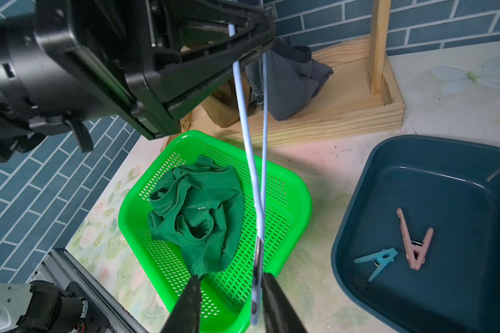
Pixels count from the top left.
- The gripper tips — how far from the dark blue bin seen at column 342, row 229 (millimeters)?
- About 242 mm straight-line.
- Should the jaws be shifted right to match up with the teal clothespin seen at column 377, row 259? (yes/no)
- yes
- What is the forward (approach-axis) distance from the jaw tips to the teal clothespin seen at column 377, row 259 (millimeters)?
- About 144 mm along the axis.
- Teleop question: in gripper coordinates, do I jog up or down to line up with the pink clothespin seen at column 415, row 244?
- Move the gripper down.
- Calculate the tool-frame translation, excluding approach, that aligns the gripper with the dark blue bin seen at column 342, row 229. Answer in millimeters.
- Go 156 mm right and 108 mm down.
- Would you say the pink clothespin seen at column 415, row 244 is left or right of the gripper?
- Hmm, right.
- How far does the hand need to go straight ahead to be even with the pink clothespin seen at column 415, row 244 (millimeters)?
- The pink clothespin seen at column 415, row 244: 151 mm.
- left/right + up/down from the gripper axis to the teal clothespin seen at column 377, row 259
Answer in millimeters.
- It's 214 mm right and 154 mm down.
